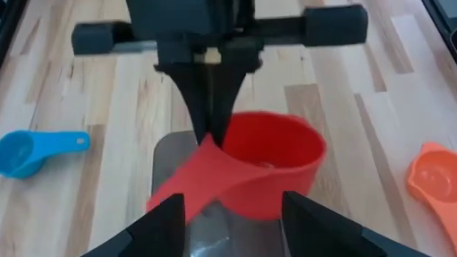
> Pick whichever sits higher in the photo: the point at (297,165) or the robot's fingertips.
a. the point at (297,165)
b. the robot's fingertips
a.
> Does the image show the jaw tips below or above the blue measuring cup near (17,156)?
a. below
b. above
a.
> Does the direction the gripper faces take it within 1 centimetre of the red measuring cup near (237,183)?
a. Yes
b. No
b.
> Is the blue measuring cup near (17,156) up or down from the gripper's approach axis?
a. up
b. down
b.
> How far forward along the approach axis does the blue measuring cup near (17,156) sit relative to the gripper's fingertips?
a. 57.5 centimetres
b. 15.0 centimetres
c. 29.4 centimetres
c.
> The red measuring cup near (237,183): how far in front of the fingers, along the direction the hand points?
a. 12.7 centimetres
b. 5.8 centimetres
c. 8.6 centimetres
b.
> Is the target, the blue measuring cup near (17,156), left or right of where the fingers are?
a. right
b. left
b.
